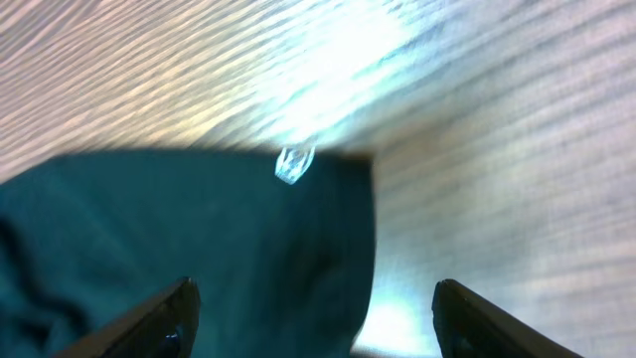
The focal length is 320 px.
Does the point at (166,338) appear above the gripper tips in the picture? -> no
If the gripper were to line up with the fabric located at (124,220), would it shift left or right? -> left
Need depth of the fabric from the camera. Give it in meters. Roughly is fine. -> 0.19 meters
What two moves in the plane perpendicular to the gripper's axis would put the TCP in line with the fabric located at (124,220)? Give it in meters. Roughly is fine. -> left 0.11 meters and down 0.03 meters
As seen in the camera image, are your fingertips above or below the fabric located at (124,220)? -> below
